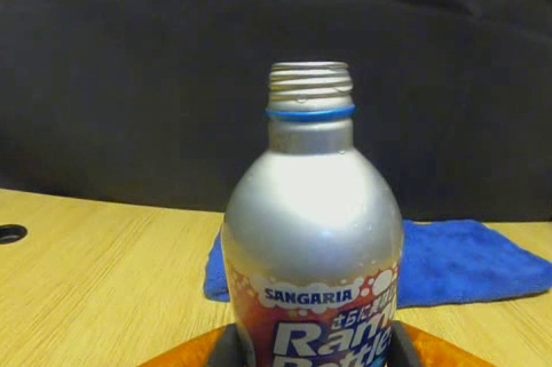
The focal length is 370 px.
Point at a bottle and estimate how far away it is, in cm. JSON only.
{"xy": [310, 223], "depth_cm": 8.9}
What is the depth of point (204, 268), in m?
0.285
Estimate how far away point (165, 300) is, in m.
0.232
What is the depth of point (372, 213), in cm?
9.5
